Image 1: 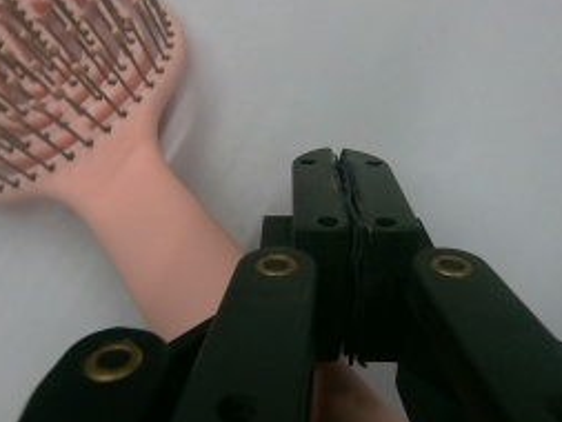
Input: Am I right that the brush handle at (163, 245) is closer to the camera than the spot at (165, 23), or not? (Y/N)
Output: Y
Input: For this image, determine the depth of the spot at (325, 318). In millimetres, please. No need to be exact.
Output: about 86 millimetres
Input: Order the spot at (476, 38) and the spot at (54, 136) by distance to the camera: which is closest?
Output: the spot at (54, 136)
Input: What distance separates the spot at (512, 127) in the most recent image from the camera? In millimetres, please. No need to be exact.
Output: about 149 millimetres
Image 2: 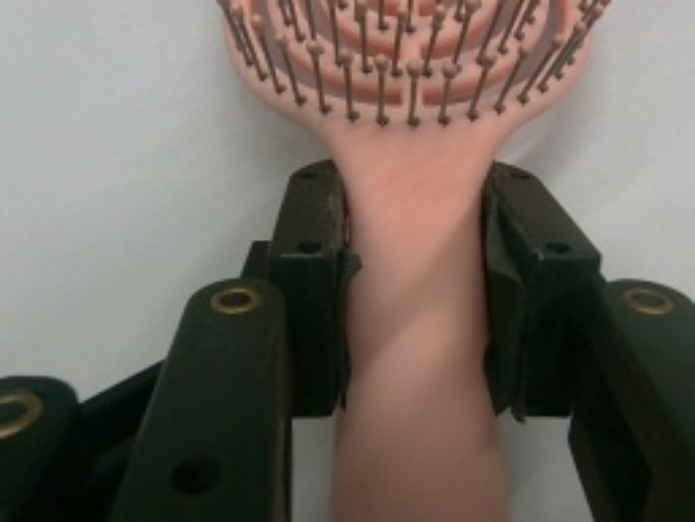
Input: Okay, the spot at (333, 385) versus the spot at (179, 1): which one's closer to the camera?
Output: the spot at (333, 385)
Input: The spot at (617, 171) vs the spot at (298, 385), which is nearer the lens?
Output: the spot at (298, 385)
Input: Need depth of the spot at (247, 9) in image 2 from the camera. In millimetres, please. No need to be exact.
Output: about 103 millimetres
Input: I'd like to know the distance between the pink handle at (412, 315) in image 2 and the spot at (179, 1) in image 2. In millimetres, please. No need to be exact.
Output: about 101 millimetres
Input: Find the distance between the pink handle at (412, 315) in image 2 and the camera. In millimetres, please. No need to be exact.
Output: about 94 millimetres
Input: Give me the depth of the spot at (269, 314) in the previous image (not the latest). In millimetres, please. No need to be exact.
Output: about 67 millimetres
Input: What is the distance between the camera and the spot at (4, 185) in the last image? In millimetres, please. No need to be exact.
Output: about 141 millimetres
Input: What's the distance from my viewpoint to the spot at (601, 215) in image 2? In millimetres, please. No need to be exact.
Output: about 136 millimetres
